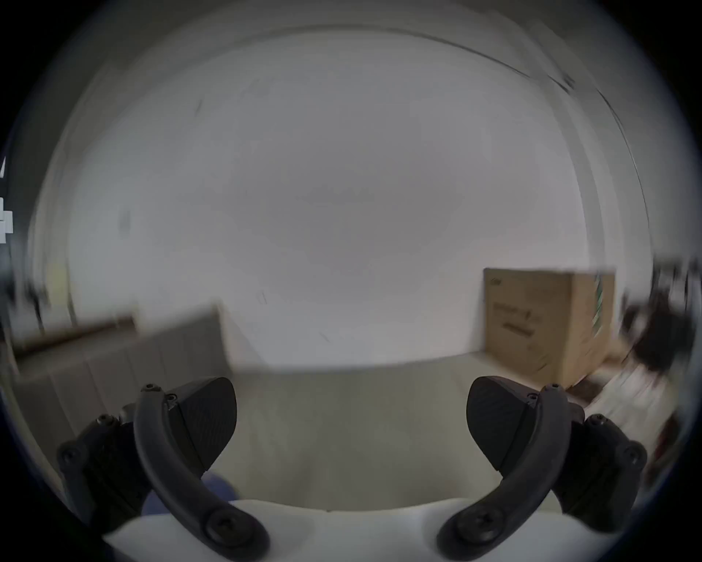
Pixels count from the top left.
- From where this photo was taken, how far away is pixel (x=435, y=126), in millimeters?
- The camera is 962 mm from pixel (x=435, y=126).
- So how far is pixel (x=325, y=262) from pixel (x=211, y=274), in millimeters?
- Roughly 677 mm.
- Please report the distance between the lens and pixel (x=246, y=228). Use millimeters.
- About 1014 mm.
